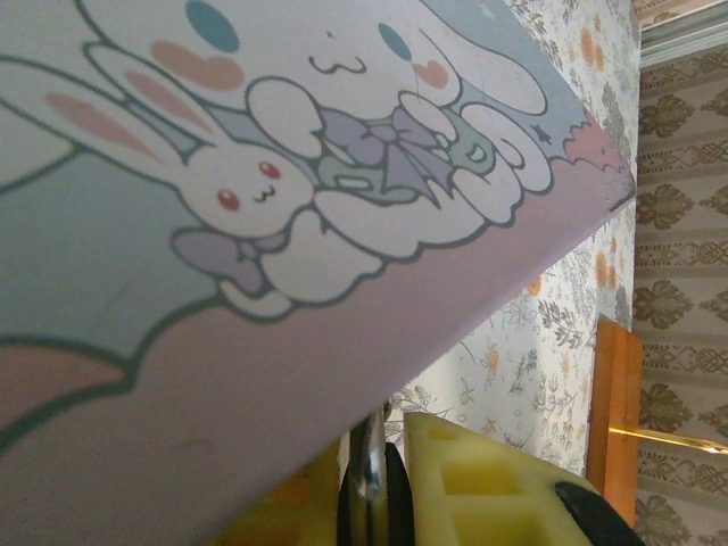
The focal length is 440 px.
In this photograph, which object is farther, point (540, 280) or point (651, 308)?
point (651, 308)

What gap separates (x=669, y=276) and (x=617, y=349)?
0.219 meters

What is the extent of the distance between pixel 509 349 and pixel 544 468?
0.267m

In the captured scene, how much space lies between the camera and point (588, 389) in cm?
44.5

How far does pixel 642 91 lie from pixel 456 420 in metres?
0.668

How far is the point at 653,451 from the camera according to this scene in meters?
0.572

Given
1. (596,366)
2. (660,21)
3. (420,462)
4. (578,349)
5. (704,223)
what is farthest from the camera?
(660,21)

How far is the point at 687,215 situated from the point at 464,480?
2.258ft

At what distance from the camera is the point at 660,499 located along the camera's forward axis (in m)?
0.554

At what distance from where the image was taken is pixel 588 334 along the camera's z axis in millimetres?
449

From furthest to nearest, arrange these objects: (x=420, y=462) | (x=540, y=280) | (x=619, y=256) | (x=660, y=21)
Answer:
(x=660, y=21), (x=619, y=256), (x=540, y=280), (x=420, y=462)

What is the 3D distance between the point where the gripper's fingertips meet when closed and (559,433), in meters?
0.355

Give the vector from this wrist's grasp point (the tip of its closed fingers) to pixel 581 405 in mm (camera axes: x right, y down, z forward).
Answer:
(207, 95, 336)

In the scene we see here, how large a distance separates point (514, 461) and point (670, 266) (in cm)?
66.4

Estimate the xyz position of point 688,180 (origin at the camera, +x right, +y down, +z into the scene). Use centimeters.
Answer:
(44.7, -13.0, 61.1)

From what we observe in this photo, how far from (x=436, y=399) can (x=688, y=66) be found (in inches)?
27.20

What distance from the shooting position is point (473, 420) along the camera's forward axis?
28.7cm

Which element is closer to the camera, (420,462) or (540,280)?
(420,462)

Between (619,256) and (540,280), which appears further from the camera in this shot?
(619,256)

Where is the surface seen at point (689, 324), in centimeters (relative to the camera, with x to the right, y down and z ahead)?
(42.1, 6.7, 57.4)

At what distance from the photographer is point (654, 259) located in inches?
24.36

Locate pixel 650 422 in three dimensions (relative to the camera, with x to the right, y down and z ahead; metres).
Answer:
(0.373, 0.197, 0.580)

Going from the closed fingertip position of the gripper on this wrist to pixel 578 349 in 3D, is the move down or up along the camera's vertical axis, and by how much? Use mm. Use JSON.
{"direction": "down", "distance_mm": 39}

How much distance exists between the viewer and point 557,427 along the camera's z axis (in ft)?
1.269

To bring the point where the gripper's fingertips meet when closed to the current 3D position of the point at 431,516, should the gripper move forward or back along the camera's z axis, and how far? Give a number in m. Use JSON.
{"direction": "back", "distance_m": 0.036}

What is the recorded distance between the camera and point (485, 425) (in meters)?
0.296

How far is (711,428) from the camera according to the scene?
1.754 ft
